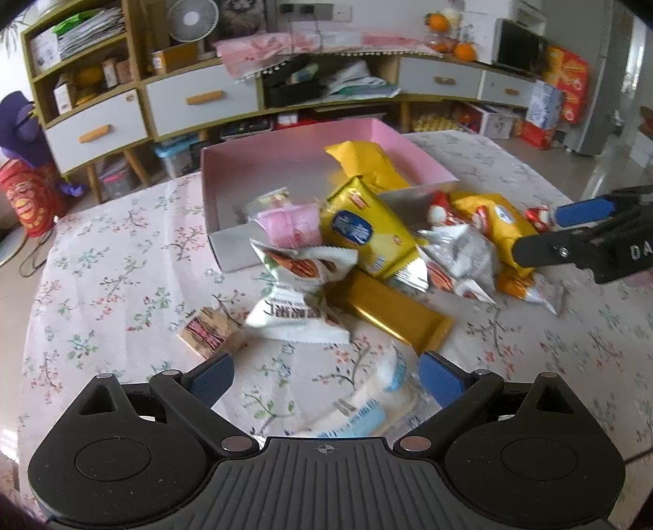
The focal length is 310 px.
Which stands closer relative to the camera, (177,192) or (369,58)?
(177,192)

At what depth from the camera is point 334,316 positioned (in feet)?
0.736

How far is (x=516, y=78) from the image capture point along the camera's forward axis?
42.39 inches

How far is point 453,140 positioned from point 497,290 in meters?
0.353

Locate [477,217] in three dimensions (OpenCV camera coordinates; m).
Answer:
(0.145, -0.062, 0.266)

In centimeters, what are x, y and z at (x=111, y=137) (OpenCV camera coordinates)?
(-70.6, -46.9, 72.5)

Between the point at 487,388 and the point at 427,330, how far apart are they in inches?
5.24

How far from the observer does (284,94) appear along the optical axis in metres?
0.883

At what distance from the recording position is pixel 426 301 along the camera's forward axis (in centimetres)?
23.7

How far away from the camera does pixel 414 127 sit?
123.1cm

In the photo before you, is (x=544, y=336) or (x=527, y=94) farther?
(x=527, y=94)

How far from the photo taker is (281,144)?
382 millimetres

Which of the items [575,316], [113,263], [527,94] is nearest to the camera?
[575,316]

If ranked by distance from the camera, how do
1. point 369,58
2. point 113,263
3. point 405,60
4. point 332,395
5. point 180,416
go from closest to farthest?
point 180,416 → point 332,395 → point 113,263 → point 405,60 → point 369,58

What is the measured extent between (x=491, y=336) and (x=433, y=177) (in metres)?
0.193

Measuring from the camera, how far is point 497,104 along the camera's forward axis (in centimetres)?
122.6

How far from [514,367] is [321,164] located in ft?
1.082

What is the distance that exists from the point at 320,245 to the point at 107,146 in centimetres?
98.4

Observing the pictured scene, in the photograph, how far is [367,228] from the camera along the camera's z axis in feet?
0.766

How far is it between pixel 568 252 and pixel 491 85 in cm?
149.9

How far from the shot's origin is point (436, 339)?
20.8 cm

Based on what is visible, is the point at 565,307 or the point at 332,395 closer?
the point at 332,395

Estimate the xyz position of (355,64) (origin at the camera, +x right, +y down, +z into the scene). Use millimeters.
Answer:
(104, -822, 940)
